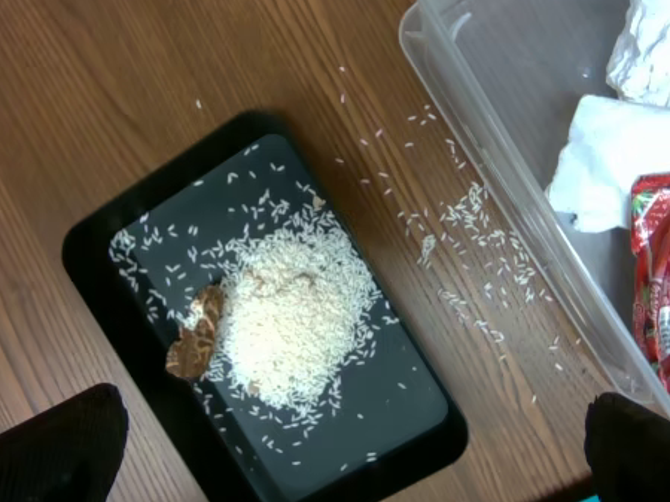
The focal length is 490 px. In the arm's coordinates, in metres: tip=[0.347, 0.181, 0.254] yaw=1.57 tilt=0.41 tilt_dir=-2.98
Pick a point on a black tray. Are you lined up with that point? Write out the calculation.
Black tray: pixel (408, 428)
Where the gripper would land: (382, 269)
Gap right in the image: about 0.021 m
Gap up in the image: about -0.118 m
Image right, in the arm's axes = (cos(yaw), sin(yaw)) = (cos(1.57), sin(1.57)) = (0.001, 1.000)
Image up, in the arm's axes = (-sin(yaw), cos(yaw)) = (-1.000, 0.001)
Move = gap right * image right + gap up * image up = 0.021 * (0.001, 1.000) + (-0.118) * (-1.000, 0.001) = (0.118, 0.021) m
New position = tip + move = (0.347, 0.181) + (0.118, 0.021) = (0.465, 0.202) m
Distance to move = sqrt(0.118^2 + 0.021^2) = 0.120 m
Lined up (within 0.02 m)? 0.120 >= 0.02, so no
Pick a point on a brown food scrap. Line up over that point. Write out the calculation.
Brown food scrap: pixel (194, 349)
Where the gripper would land: (382, 269)
Gap right in the image: about -0.134 m
Gap up in the image: about -0.059 m
Image right, in the arm's axes = (cos(yaw), sin(yaw)) = (cos(1.57), sin(1.57)) = (0.001, 1.000)
Image up, in the arm's axes = (-sin(yaw), cos(yaw)) = (-1.000, 0.001)
Move = gap right * image right + gap up * image up = -0.134 * (0.001, 1.000) + (-0.059) * (-1.000, 0.001) = (0.059, -0.134) m
New position = tip + move = (0.347, 0.181) + (0.059, -0.134) = (0.406, 0.047) m
Distance to move = sqrt(0.059^2 + (-0.134)^2) = 0.146 m
Already lined up (within 0.02 m)? 0.146 >= 0.02, so no
